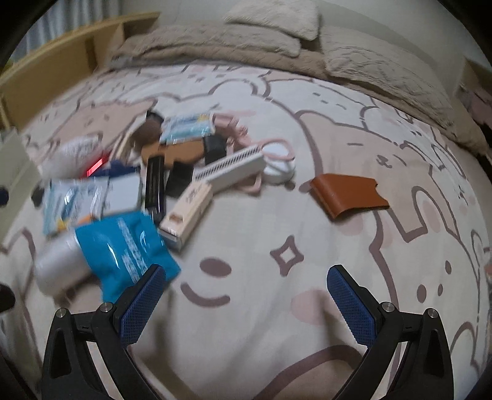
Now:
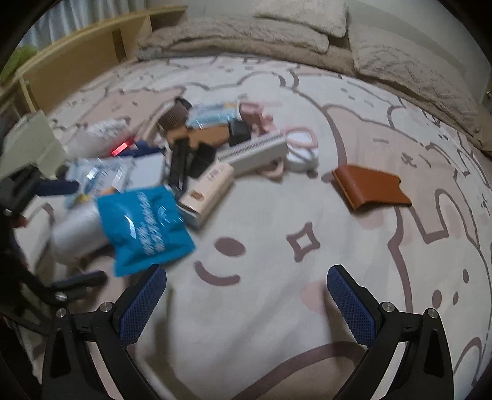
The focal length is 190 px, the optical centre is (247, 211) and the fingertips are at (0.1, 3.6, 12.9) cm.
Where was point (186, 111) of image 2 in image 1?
[159, 126]
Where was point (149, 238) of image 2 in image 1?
[134, 265]
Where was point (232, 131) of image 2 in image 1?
[207, 147]
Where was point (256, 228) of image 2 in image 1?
[239, 245]
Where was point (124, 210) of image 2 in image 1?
[105, 239]
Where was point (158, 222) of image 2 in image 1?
[141, 248]
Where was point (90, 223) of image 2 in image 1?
[72, 253]
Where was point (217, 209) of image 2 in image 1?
[198, 228]
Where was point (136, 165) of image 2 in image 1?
[112, 186]
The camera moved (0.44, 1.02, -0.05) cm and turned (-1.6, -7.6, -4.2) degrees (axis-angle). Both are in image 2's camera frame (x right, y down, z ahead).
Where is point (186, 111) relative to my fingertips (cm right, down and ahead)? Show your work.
Same point in image 1: (159, 126)
Lens distortion: too large to triangulate
Depth by eye ~ 22.8 cm
Right of the camera ~ -8.5 cm
Down from the camera ~ -13.9 cm
Offset = (right, down, depth) - fingertips = (-8.5, -13.9, 22.8) - (0.1, 3.6, 12.9) = (-8.6, -17.5, 9.9) cm
Is that point where the fingertips would close? no
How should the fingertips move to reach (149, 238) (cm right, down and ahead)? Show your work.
Same point in image 1: (134, 265)
Lens distortion: too large to triangulate
Depth by eye ~ 11.6 cm
Right of the camera ~ -6.7 cm
Down from the camera ~ 1.8 cm
Offset = (right, down, depth) - fingertips = (-6.7, 1.8, 11.6) - (0.1, 3.6, 12.9) = (-6.8, -1.8, -1.3) cm
Is that point where the fingertips would close? no
